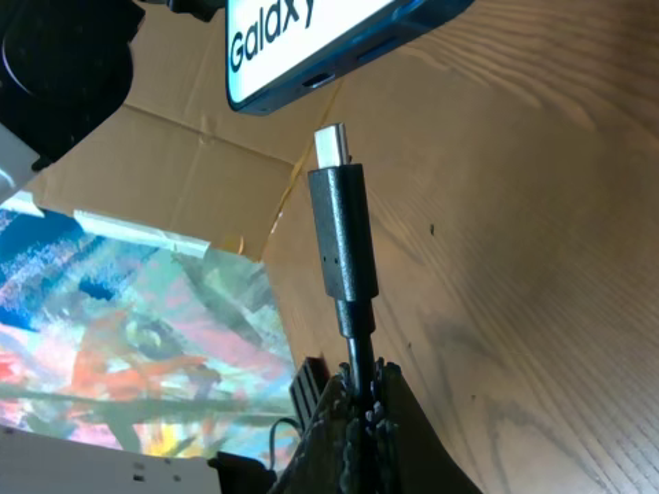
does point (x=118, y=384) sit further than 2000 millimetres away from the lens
No
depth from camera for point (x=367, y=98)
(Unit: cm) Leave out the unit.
66.6
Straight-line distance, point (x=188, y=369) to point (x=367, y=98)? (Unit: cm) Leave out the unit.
73.9
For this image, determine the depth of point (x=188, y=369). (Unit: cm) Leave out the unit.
104.5
